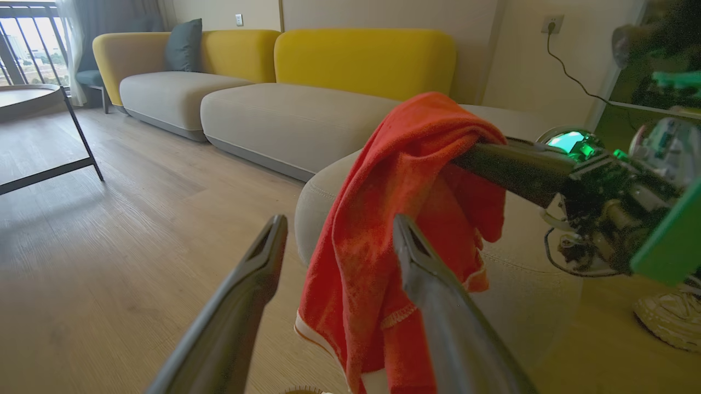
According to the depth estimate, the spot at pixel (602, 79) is 1.24 m from the camera.
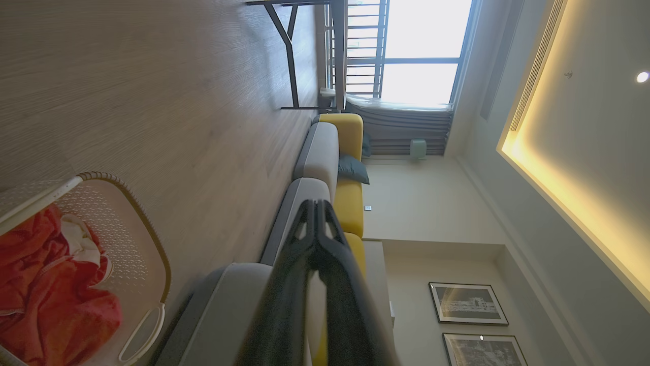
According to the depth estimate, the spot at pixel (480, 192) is 3.15 m from the camera.
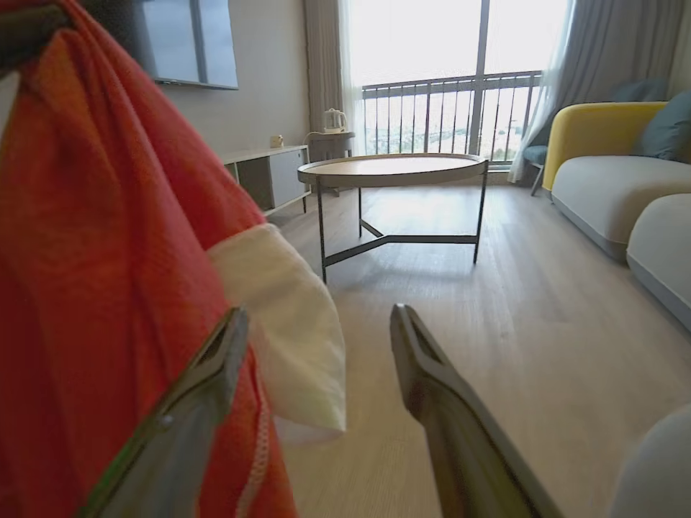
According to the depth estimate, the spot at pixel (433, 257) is 1.72 m from the camera.
